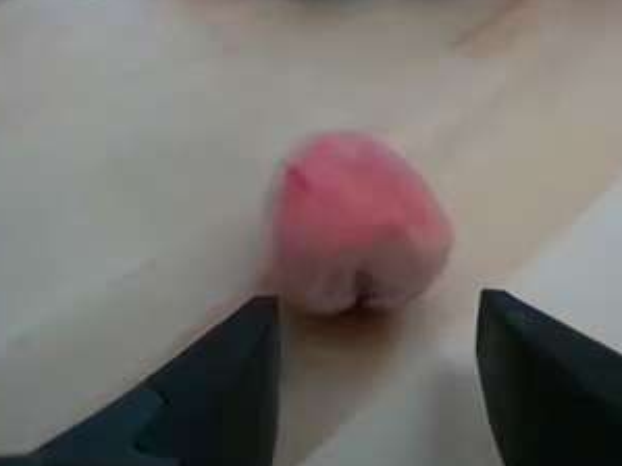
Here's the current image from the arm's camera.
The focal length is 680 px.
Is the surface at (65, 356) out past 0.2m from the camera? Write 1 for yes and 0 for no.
0
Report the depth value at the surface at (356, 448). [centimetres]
10.4cm
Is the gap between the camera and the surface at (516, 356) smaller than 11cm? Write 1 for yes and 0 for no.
1
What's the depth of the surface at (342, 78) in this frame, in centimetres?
15.7cm
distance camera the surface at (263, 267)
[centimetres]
12.2cm
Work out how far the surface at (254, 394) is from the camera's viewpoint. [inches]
3.3in
